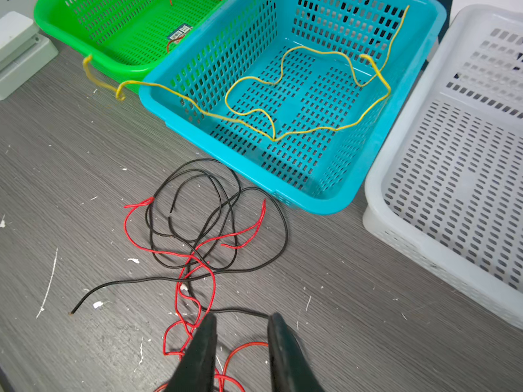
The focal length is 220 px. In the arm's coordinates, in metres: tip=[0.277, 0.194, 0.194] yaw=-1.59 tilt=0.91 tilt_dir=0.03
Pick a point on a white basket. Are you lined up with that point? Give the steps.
White basket: at (468, 185)
Where the gripper would land if lowered straight down: (256, 316)
Offset right in the picture ~ 0.293 m
Offset up in the picture ~ 0.152 m
Picture right, in the arm's axes = (cos(yaw), sin(yaw)) = (cos(-1.59), sin(-1.59)) = (-0.019, -1.000)
Picture up, in the arm's axes = (-sin(yaw), cos(yaw)) = (1.000, -0.019)
Move = offset right * picture right + offset up * picture up = 0.293 * (-0.019, -1.000) + 0.152 * (1.000, -0.019) = (0.146, -0.296) m
New position = tip + move = (0.277, 0.194) + (0.146, -0.296) = (0.423, -0.102) m
Length of the move = sqrt(0.146**2 + (-0.296)**2) = 0.330 m
Lined up (within 0.02 m)? 0.330 >= 0.02, so no
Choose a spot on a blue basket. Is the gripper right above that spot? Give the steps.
Blue basket: at (311, 169)
Where the gripper would land if lowered straight down: (256, 316)
Offset right in the picture ~ 0.083 m
Offset up in the picture ~ 0.179 m
Picture right, in the arm's axes = (cos(yaw), sin(yaw)) = (cos(-1.59), sin(-1.59)) = (-0.019, -1.000)
Picture up, in the arm's axes = (-sin(yaw), cos(yaw)) = (1.000, -0.019)
Move = offset right * picture right + offset up * picture up = 0.083 * (-0.019, -1.000) + 0.179 * (1.000, -0.019) = (0.177, -0.086) m
New position = tip + move = (0.277, 0.194) + (0.177, -0.086) = (0.454, 0.108) m
Length of the move = sqrt(0.177**2 + (-0.086)**2) = 0.197 m
Lined up (within 0.02 m)? 0.197 >= 0.02, so no
